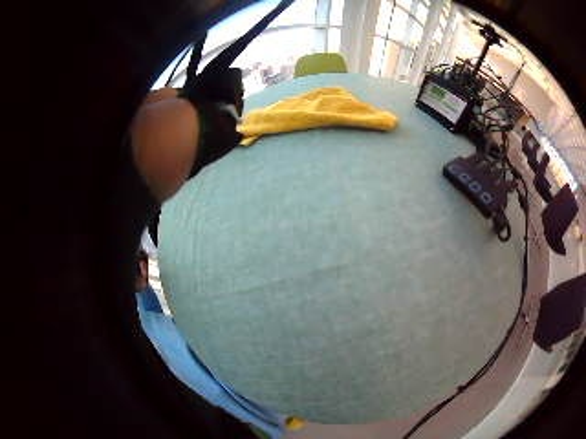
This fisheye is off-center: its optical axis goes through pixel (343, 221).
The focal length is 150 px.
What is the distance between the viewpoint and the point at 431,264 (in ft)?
0.413

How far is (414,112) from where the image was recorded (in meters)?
0.250

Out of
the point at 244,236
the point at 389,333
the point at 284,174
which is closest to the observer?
the point at 389,333

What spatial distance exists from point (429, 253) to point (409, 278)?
3.4cm

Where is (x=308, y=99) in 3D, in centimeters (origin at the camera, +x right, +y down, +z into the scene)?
(-7.6, -26.3, 24.7)

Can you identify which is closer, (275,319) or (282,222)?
(275,319)

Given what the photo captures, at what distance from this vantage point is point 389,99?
0.900 ft

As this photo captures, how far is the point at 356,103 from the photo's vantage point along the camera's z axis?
21.5 centimetres

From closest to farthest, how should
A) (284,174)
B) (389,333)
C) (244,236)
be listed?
(389,333) < (244,236) < (284,174)

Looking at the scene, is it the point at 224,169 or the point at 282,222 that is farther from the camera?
the point at 224,169

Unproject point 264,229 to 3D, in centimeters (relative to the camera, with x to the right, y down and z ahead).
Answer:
(-8.1, 0.8, 14.0)

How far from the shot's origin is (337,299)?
4.58 inches

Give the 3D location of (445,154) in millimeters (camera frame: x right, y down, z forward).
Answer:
(166, -109, 190)

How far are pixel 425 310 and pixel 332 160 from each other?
195 mm

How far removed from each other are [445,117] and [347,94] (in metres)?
0.223

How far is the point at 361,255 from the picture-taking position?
13.2cm

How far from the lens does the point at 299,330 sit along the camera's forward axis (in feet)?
0.340

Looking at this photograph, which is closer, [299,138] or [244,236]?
[244,236]

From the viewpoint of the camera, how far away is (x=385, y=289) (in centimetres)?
11.9

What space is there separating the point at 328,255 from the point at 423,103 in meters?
0.385

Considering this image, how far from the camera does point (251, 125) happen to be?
7.64 inches

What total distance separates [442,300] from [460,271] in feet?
0.126

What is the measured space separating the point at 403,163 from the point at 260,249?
19.5cm
